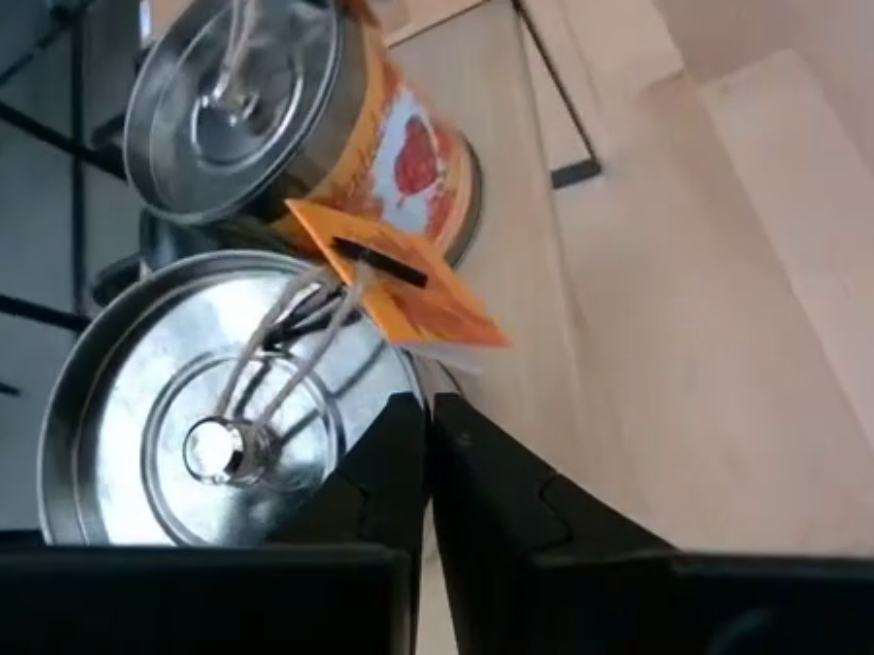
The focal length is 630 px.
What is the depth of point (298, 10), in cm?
15.6
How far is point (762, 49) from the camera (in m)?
0.324
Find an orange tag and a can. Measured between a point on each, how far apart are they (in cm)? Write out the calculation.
Orange tag: at (432, 317), depth ≈ 13.1 cm
Can: at (342, 140), depth ≈ 15.5 cm
Difference in the image plane ≈ 4.7 cm
Depth difference = 15.5 - 13.1 = 2.4 cm
Straight-line distance = sqrt(difference in the image plane^2 + depth difference^2) = sqrt(4.7^2 + 2.4^2) = 5.3 cm
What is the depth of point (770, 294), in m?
0.294
